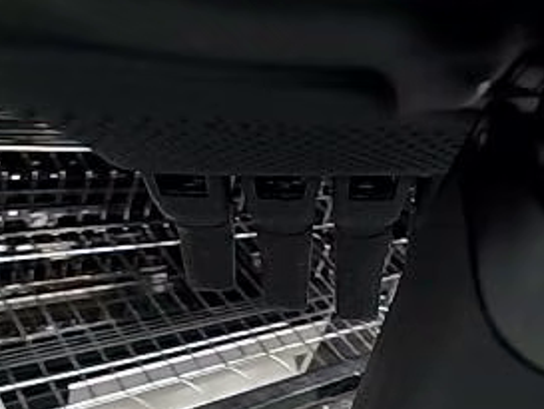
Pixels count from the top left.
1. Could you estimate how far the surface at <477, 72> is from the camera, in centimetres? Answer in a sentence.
The surface at <477, 72> appears at a camera distance of 6.0 centimetres.
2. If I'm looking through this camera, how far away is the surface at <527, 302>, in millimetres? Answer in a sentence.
The estimated depth of the surface at <527, 302> from the camera is 58 millimetres.
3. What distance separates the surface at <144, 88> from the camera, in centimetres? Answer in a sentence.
Looking through the camera, the surface at <144, 88> is about 6.3 centimetres away.
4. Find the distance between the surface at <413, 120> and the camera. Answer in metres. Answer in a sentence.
The distance from the camera to the surface at <413, 120> is 0.068 metres.
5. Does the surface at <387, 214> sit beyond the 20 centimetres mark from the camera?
no
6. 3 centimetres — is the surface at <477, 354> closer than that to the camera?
no
